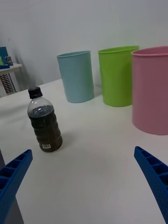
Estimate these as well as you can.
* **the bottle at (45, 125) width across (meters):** 0.07
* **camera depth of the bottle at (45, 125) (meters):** 0.35
